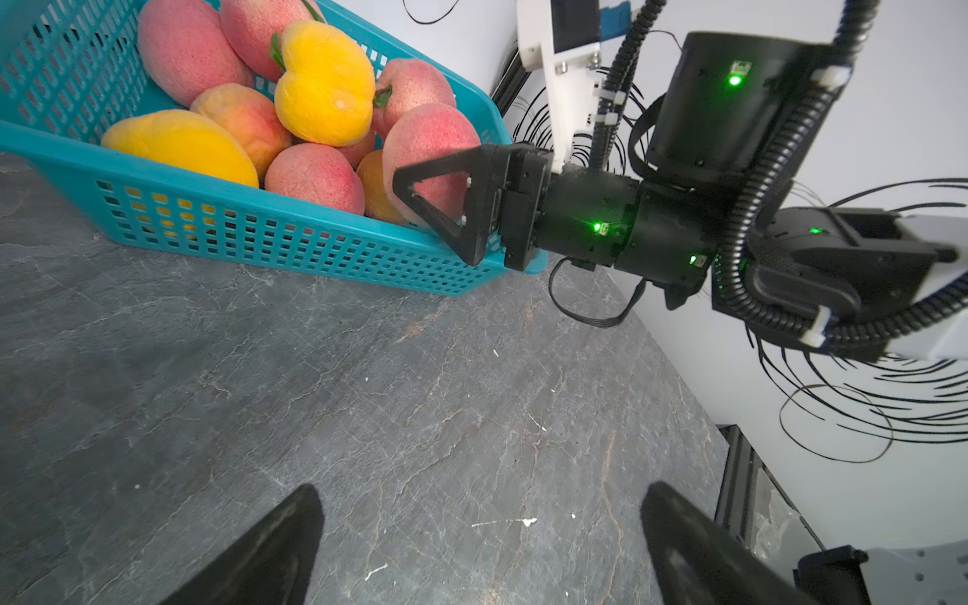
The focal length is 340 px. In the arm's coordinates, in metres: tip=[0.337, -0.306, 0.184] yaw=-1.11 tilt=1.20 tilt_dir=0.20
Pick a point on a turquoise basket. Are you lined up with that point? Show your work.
Turquoise basket: pixel (263, 232)
Going straight down, the gripper lands at: (329, 546)
Gap right in the picture ~ -0.097 m
Gap up in the picture ~ 0.155 m
Picture right, in the arm's axes = (cos(yaw), sin(yaw)) = (cos(-1.11), sin(-1.11)) = (0.445, -0.896)
Picture up, in the arm's axes = (-sin(yaw), cos(yaw)) = (0.896, 0.445)
Move = gap right * picture right + gap up * picture up = -0.097 * (0.445, -0.896) + 0.155 * (0.896, 0.445) = (0.096, 0.156) m
New position = tip + move = (0.337, -0.306) + (0.096, 0.156) = (0.433, -0.150) m
Distance to move = sqrt(0.096**2 + 0.156**2) = 0.183 m
Lined up (within 0.02 m)? 0.183 >= 0.02, so no
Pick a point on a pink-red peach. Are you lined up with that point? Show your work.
Pink-red peach: pixel (310, 173)
Going straight down, the gripper lands at: (329, 546)
Gap right in the picture ~ -0.086 m
Gap up in the picture ~ 0.213 m
Picture right, in the arm's axes = (cos(yaw), sin(yaw)) = (cos(-1.11), sin(-1.11)) = (0.445, -0.896)
Picture up, in the arm's axes = (-sin(yaw), cos(yaw)) = (0.896, 0.445)
Move = gap right * picture right + gap up * picture up = -0.086 * (0.445, -0.896) + 0.213 * (0.896, 0.445) = (0.153, 0.172) m
New position = tip + move = (0.337, -0.306) + (0.153, 0.172) = (0.490, -0.134) m
Distance to move = sqrt(0.153**2 + 0.172**2) = 0.230 m
Lined up (within 0.02 m)? 0.230 >= 0.02, so no
